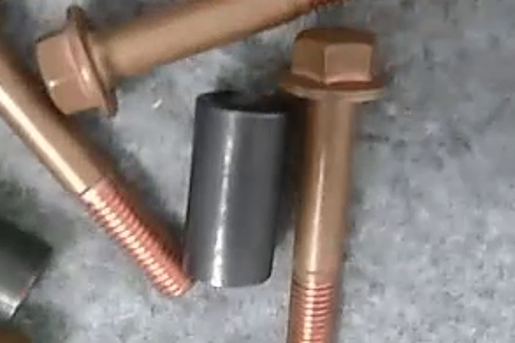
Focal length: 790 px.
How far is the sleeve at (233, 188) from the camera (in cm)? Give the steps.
True size ≈ 1.7 cm
Edge pixels: (190, 185), (279, 193)
Size in the image = sqrt((279 - 190)^2 + (193 - 185)^2) = 89 px
Depth = focal length * true size / size in the image = 790 * 1.7 / 89 = 15.1 cm
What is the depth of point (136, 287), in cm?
16.9
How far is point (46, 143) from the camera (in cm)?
14.7
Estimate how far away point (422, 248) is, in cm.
16.5
